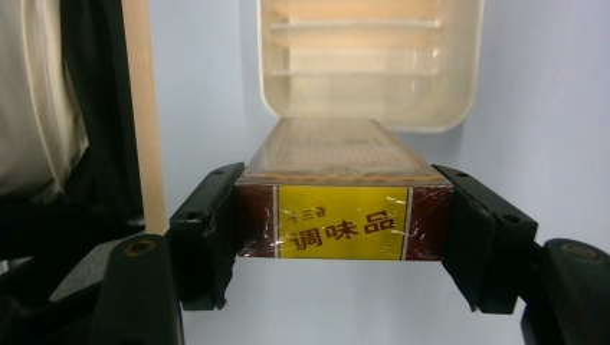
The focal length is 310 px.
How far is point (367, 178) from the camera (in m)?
0.085
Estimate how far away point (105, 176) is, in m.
0.370
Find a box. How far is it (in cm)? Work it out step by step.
Position in the image: (344, 197)
Opposite edges: (236, 189), (452, 189)
Apparent span = 452 - 236 = 216 px
Real span ≈ 5.6 cm
Depth = focal length · real span / apparent span = 310 · 5.6 / 216 = 8.0 cm
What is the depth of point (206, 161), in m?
0.311
